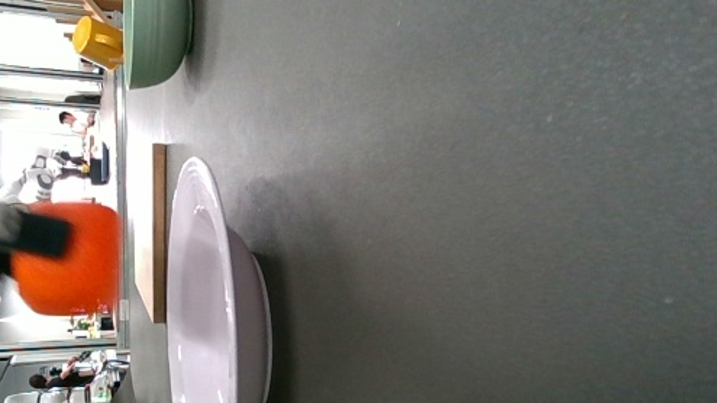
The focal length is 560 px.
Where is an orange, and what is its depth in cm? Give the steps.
Location: (74, 257)
Endpoints: (12, 258), (119, 258)
Apparent size = 119 − 12 = 107 px
Real size ≈ 6.2 cm
Depth = focal length × real size ÷ apparent size = 560 × 6.2 ÷ 107 = 32.4 cm
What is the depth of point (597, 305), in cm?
11.5
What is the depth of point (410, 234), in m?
0.18
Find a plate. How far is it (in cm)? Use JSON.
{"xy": [204, 341], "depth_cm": 41.0}
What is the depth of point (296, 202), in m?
0.27
